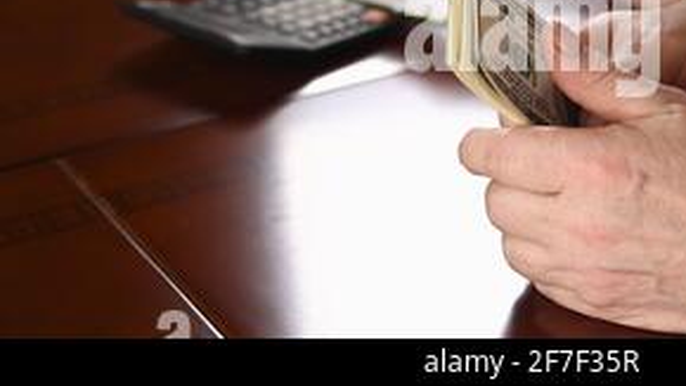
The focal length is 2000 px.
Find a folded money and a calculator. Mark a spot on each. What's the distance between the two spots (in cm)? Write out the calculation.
Folded money: at (500, 46), depth ≈ 106.2 cm
Calculator: at (270, 20), depth ≈ 133.6 cm
Gap across the image ≈ 15.9 cm
Depth gap = 133.6 − 106.2 = 27.4 cm
Total distance = √(gap across the image² + depth gap²) = √(15.9² + 27.4²) = 31.7 cm
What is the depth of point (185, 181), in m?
1.183
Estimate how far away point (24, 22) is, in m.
1.379
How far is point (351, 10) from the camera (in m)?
1.362
